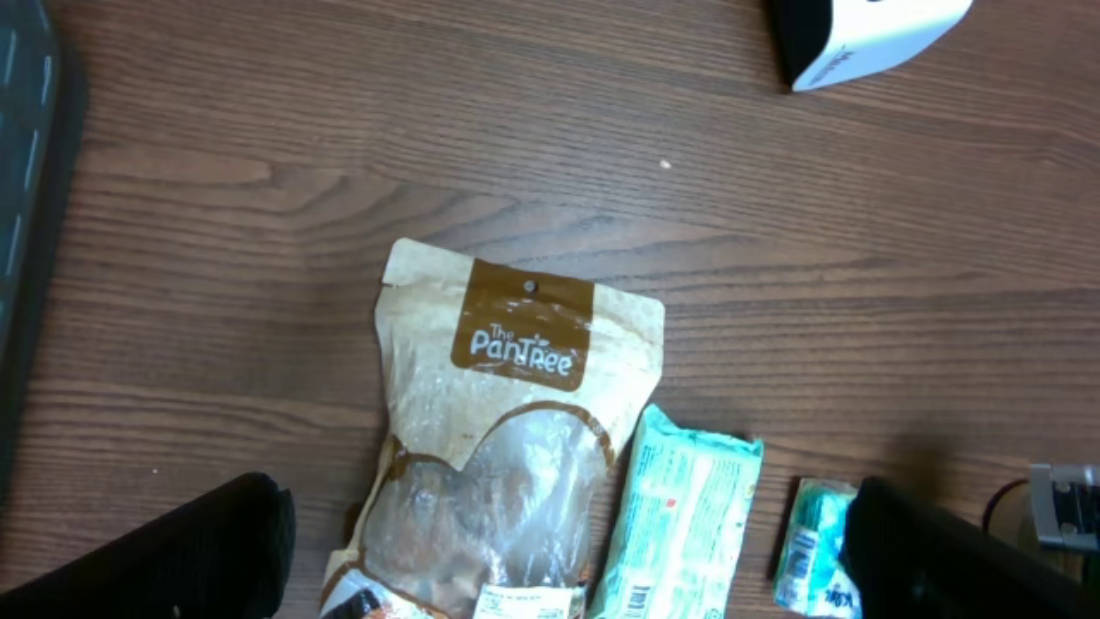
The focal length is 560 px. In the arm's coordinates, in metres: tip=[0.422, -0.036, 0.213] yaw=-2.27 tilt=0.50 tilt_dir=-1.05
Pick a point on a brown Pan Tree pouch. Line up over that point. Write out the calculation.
Brown Pan Tree pouch: pixel (521, 349)
Where the gripper would land: (483, 382)
Error right in the image ≈ 0.019 m
Error up in the image ≈ 0.016 m
Image right, in the arm's axes = (cos(yaw), sin(yaw)) = (cos(-2.27), sin(-2.27)) = (-0.644, -0.765)
Image up, in the arm's axes = (-sin(yaw), cos(yaw)) = (0.765, -0.644)
Move = error right * image right + error up * image up = 0.019 * (-0.644, -0.765) + 0.016 * (0.765, -0.644) = (0.000, -0.025) m
New position = tip + move = (0.422, -0.036) + (0.000, -0.025) = (0.422, -0.061) m
Length of the move = sqrt(0.000^2 + (-0.025)^2) = 0.025 m
Lined up before the move (within 0.02 m)? 0.025 >= 0.02, so no
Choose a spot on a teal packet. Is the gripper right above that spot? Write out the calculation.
Teal packet: pixel (678, 535)
Where the gripper would land: (483, 382)
Error right in the image ≈ 0.109 m
Error up in the image ≈ -0.087 m
Image right, in the arm's axes = (cos(yaw), sin(yaw)) = (cos(-2.27), sin(-2.27)) = (-0.644, -0.765)
Image up, in the arm's axes = (-sin(yaw), cos(yaw)) = (0.765, -0.644)
Move = error right * image right + error up * image up = 0.109 * (-0.644, -0.765) + (-0.087) * (0.765, -0.644) = (-0.137, -0.027) m
New position = tip + move = (0.422, -0.036) + (-0.137, -0.027) = (0.285, -0.063) m
Length of the move = sqrt((-0.137)^2 + (-0.027)^2) = 0.140 m
Lined up (within 0.02 m)? 0.140 >= 0.02, so no
